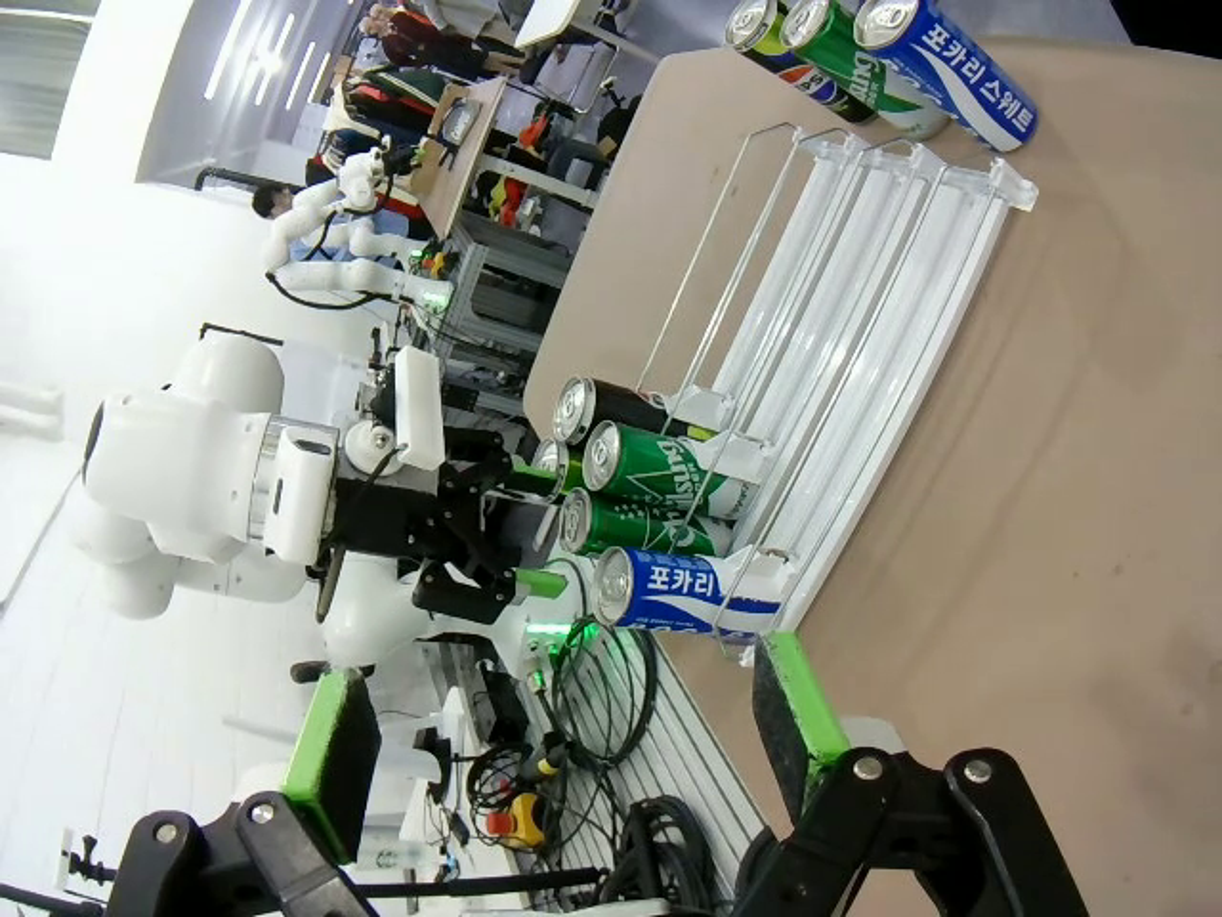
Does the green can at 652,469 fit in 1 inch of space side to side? No
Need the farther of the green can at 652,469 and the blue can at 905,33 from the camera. Farther: the green can
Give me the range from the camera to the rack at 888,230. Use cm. 46.5 centimetres, roughly.
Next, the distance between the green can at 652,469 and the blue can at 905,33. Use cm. Looks like 33.2 centimetres.
